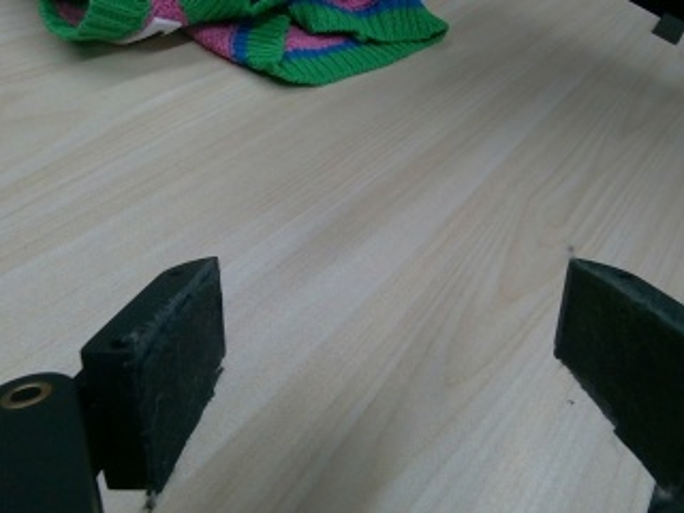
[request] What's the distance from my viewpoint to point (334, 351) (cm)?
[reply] Roughly 14.7 centimeters.
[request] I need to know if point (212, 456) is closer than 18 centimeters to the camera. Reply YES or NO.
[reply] YES.
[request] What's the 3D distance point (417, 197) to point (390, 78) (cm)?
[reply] Estimated: 8.3 centimeters.
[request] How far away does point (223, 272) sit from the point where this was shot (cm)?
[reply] Roughly 15.6 centimeters.
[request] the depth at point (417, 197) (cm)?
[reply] Roughly 19.5 centimeters from the viewpoint.
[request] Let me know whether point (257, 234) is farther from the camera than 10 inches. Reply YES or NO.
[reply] NO.
